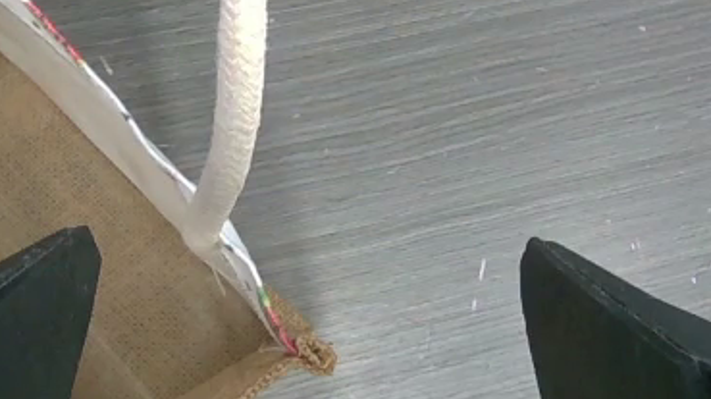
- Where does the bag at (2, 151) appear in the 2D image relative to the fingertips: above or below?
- The bag at (2, 151) appears above the fingertips in the 2D image.
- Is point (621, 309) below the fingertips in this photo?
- Yes.
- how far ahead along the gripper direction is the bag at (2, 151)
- 0.141 m or so.
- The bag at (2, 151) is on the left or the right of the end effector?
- Looks like left.
